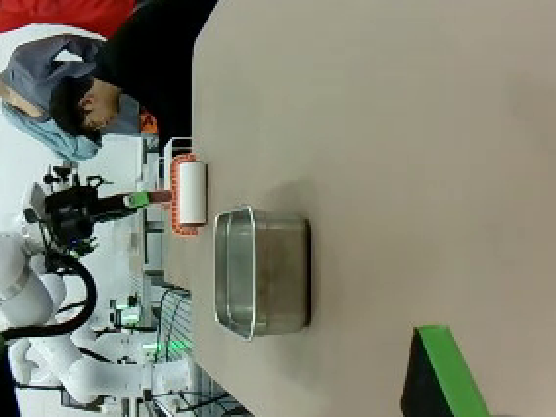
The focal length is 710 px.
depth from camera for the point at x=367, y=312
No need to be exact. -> It's 53 cm away.
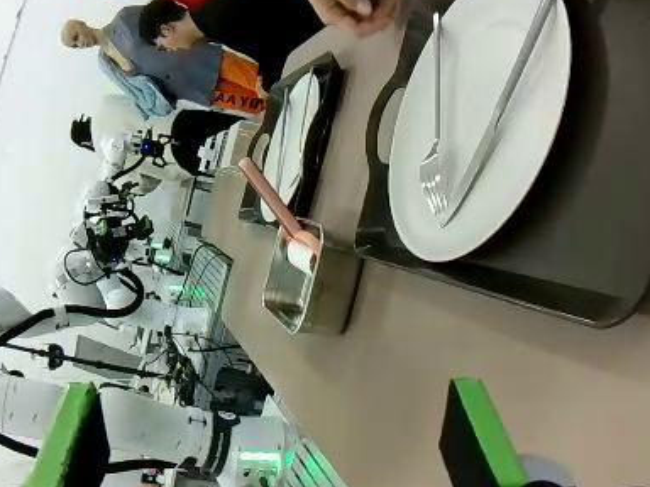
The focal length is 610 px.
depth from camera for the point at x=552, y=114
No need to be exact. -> It's 39 cm away.
